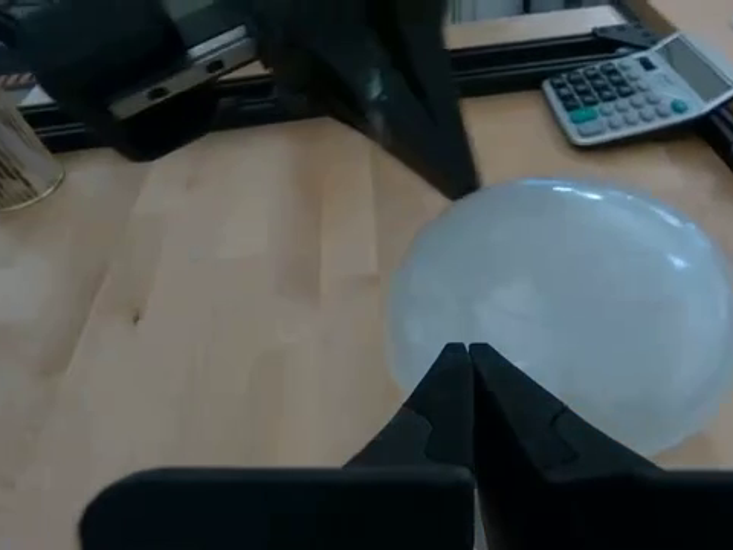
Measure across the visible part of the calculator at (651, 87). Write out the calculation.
Real size ≈ 14.2 cm
Edges: (558, 120), (718, 64)
Size in the image = √((718 − 558)² + (120 − 64)²) = 170 px
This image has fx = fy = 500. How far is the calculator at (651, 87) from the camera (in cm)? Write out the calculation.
Distance = focal length × real size ÷ size in the image = 500 × 14.2 ÷ 170 = 41.8 cm
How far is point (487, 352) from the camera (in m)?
0.101
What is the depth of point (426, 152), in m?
0.162
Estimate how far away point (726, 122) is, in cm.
41.8
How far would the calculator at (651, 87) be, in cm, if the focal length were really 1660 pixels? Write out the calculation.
Distance = focal length × real size ÷ size in the image = 1660 × 14.2 ÷ 170 = 138.7 cm
